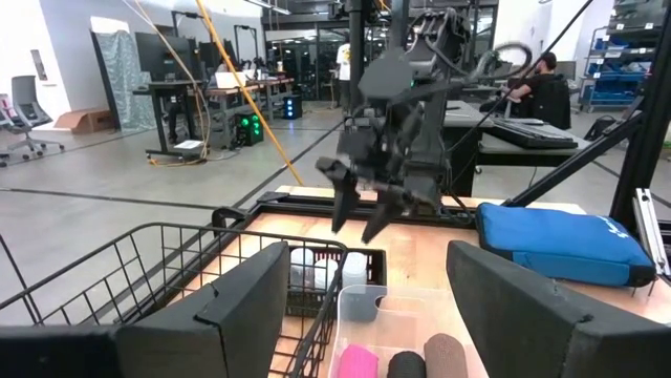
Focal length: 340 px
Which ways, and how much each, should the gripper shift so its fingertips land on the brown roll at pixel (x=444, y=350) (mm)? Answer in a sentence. The hand-frame displacement from the fingertips to the brown roll at pixel (x=444, y=350) is 93 mm to the right, 201 mm down and 161 mm forward.
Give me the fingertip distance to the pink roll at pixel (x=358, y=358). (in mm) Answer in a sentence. From the fingertips, the distance to the pink roll at pixel (x=358, y=358) comes to 261 mm.
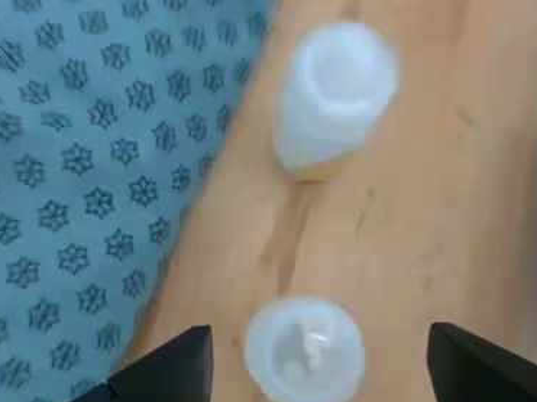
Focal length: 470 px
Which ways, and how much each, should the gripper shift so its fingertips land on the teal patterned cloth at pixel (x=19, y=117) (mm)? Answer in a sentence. The hand-frame displacement from the fingertips to the teal patterned cloth is 90 mm to the left, 47 mm up and 56 mm forward.
